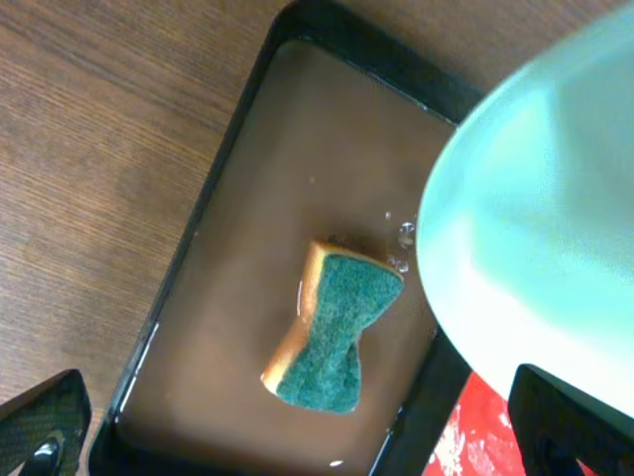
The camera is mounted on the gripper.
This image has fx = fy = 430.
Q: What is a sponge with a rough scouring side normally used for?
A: It is normally used for scrubbing and washing dishes or other surfaces.
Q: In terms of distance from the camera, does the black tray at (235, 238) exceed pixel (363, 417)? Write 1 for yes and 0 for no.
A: 0
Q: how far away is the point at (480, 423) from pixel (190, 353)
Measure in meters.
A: 0.215
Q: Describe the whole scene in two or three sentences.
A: A black tray holding murky brownish liquid sits on a wood-grain surface, with a green and yellow-orange sponge in the liquid. A pale mint-coloured rounded object covers the upper right, and something shiny and red shows beneath it. Dark gripper fingers are visible at the lower left and lower right edges.
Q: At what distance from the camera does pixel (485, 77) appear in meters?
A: 0.281
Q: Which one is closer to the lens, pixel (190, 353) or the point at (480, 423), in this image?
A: pixel (190, 353)
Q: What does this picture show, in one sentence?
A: It shows a two-tone sponge lying in a black tray of cloudy liquid, next to a pale mint-coloured rounded object on a wood-grain surface.
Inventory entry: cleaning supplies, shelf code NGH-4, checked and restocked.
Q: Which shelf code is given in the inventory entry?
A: The shelf code is NGH-4.
